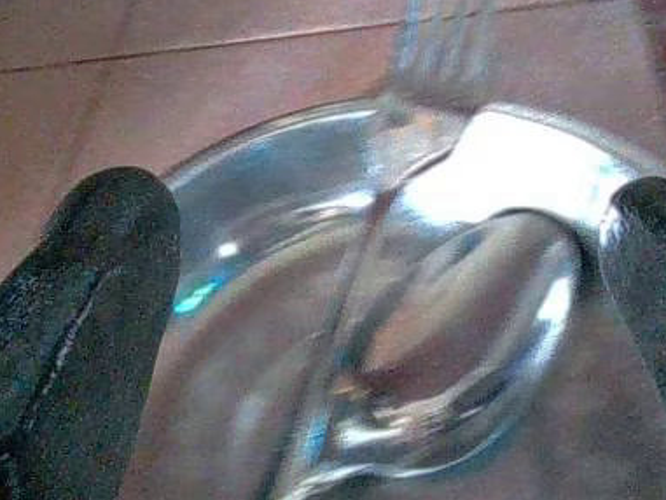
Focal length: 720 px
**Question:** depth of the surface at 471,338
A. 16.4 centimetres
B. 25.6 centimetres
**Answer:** A.

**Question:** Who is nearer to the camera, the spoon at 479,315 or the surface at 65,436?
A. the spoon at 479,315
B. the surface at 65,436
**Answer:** B.

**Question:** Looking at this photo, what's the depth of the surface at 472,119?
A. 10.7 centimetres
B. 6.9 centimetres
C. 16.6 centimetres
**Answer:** C.

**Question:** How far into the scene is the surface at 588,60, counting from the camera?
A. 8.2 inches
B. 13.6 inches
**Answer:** A.

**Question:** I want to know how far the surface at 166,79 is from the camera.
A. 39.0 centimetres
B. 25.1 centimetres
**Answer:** B.

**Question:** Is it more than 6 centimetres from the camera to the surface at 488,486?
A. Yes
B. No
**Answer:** A.

